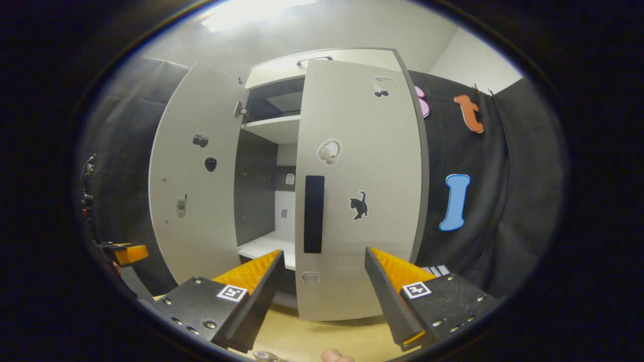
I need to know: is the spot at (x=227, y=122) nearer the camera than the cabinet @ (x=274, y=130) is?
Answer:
Yes
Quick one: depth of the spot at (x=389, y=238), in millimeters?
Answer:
I'd estimate 314 mm.
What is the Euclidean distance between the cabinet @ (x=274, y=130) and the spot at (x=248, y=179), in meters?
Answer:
Approximately 0.204 m.
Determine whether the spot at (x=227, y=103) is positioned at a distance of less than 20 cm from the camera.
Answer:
No
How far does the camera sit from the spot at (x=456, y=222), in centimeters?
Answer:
Maybe 57.8 cm.
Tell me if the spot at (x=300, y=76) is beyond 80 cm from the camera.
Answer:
No
